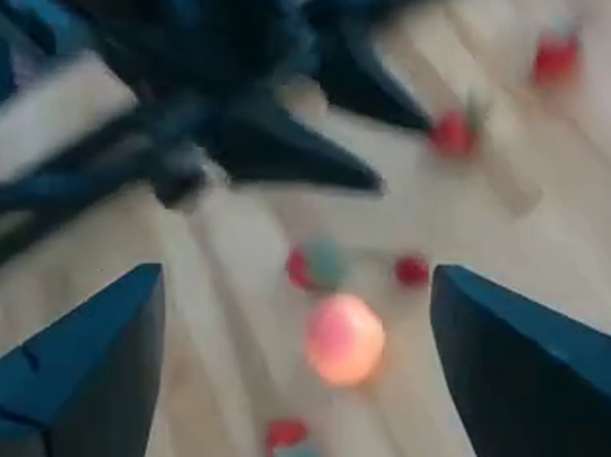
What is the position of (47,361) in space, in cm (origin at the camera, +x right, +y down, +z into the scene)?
(-2.9, 1.5, 6.9)

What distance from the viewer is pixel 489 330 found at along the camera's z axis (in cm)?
9.0

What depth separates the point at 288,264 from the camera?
480mm

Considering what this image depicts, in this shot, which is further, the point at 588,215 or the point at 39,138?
the point at 39,138

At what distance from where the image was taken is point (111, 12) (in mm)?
317

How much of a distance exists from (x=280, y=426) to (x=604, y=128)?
30.2 centimetres

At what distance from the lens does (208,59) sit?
0.332 m

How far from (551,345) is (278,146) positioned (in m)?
0.249

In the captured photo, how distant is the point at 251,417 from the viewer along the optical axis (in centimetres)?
45.2

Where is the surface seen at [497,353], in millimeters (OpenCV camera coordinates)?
(26, 17, 89)

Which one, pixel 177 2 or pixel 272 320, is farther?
pixel 272 320

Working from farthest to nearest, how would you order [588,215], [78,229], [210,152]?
[78,229]
[588,215]
[210,152]

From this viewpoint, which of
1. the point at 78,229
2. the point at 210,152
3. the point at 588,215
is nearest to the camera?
the point at 210,152

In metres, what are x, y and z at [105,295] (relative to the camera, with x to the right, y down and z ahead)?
(-0.029, 0.010, 0.091)

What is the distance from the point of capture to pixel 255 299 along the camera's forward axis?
19.17 inches

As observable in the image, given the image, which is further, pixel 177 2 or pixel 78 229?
pixel 78 229

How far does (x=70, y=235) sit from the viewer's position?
1.890 ft

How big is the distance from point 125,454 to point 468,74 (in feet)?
1.540

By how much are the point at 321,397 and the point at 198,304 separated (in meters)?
0.125

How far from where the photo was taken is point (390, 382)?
1.408ft

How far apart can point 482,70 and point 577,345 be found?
45.3 cm

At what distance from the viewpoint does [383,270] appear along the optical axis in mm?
462

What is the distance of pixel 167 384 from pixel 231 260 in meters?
0.107
